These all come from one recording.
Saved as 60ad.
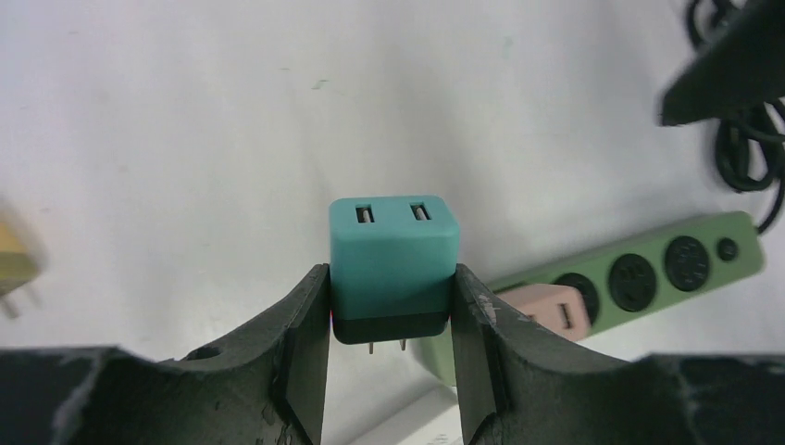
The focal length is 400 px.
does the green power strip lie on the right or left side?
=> Right.
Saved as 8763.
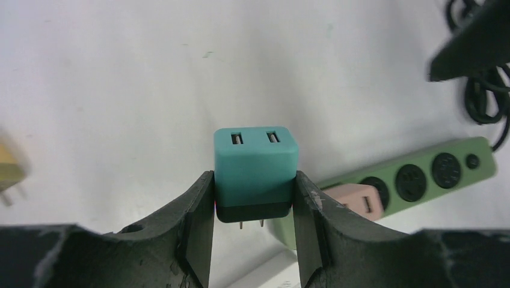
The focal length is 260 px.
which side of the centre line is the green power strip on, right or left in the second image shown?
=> Right.
